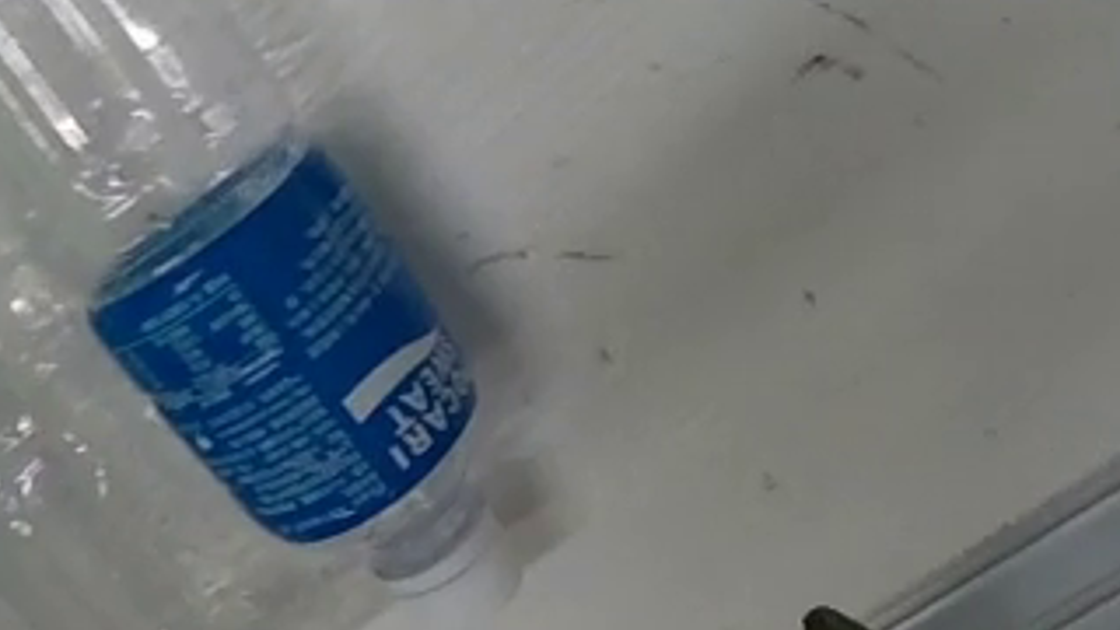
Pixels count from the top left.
The blue label located at [271, 320]: how wide?

0.074 meters

